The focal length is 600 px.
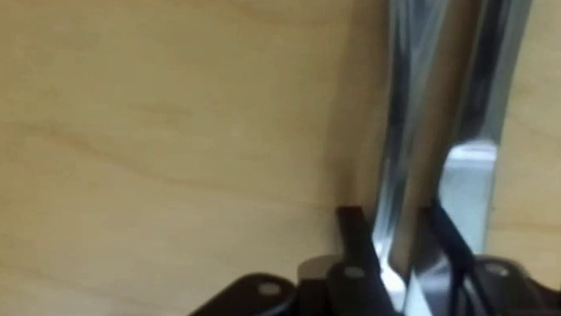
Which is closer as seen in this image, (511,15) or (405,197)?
(511,15)

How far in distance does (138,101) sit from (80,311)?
7.6 cm

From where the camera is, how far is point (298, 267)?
0.180 meters

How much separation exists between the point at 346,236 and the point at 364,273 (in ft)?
0.073

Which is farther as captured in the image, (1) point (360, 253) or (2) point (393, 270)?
(2) point (393, 270)

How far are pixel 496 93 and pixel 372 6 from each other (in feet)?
0.129

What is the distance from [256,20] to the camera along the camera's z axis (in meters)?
0.144

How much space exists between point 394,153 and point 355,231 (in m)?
0.025

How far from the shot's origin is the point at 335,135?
0.525 feet

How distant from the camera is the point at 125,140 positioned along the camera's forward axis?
0.520ft

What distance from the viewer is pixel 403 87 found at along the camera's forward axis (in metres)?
0.150

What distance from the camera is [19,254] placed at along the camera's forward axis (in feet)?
0.575

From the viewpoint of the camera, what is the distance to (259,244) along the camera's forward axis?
0.580ft

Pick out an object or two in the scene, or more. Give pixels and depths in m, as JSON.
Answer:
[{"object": "silver knife", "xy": [498, 40], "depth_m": 0.145}, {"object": "silver fork", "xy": [402, 80], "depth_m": 0.149}]

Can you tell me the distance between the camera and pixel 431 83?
15.2 centimetres

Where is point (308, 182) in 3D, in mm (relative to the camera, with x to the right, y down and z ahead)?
(8, 7, 167)

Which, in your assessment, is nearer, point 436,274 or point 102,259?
point 436,274

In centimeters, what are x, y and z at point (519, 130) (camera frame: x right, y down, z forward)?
(6.5, -0.7, 16.2)
